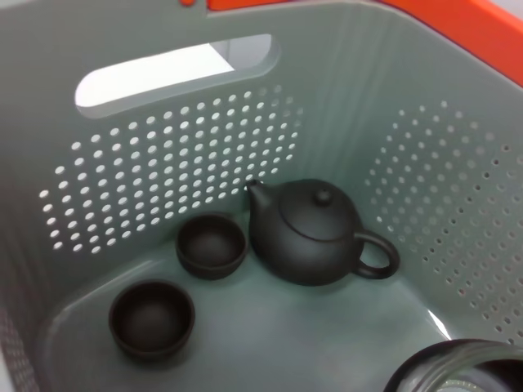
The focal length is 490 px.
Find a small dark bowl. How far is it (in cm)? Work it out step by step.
Location: (211, 242)
Edges: (180, 261), (241, 231)
Size in the image = sqrt((241 - 180)**2 + (261 - 231)**2) = 68 px
True size ~ 4.8 cm
Depth = focal length * true size / size in the image = 490 * 4.8 / 68 = 34.6 cm
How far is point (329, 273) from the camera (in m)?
0.329
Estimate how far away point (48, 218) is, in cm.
26.4
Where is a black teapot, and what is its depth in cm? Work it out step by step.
Location: (307, 233)
Edges: (249, 232), (371, 232)
Size in the image = 371 - 249 = 122 px
True size ~ 8.4 cm
Depth = focal length * true size / size in the image = 490 * 8.4 / 122 = 33.7 cm
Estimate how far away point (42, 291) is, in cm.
28.6
